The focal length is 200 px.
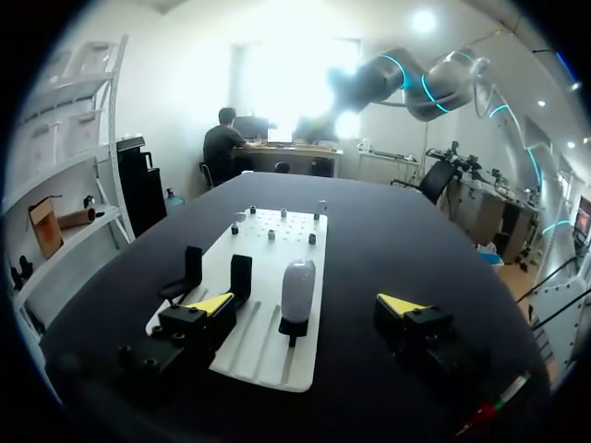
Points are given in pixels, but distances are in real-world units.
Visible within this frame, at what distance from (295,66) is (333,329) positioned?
3028 mm

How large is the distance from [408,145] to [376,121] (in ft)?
1.799

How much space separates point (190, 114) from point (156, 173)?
1.068 m

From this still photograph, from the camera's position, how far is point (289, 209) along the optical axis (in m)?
0.399

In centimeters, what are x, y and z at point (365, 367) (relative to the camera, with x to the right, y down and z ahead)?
(4.9, 11.4, 11.9)

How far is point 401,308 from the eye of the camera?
82 mm

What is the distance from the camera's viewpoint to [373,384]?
0.105 metres

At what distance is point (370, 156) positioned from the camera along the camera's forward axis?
1.979 m

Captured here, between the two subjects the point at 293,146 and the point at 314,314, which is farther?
the point at 293,146

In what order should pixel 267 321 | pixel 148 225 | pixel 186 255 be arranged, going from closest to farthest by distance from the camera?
pixel 267 321, pixel 186 255, pixel 148 225

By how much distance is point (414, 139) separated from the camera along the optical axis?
2156 millimetres

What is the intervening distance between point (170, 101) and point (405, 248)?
7.493 ft

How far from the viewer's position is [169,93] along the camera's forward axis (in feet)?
4.176

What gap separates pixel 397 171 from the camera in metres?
2.195

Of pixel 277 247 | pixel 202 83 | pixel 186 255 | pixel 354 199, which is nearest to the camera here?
pixel 186 255

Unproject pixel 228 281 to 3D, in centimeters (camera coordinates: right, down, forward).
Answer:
(-8.3, 6.1, 19.6)

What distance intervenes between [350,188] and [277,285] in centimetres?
45.4

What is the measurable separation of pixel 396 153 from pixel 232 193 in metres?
2.464

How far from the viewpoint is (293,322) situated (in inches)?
5.15

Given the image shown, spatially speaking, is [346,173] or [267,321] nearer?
[267,321]

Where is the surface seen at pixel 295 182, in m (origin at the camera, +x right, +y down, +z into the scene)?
(-0.029, -0.138, 0.606)

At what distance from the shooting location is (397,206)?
0.464 meters

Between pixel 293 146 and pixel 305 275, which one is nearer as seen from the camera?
pixel 305 275
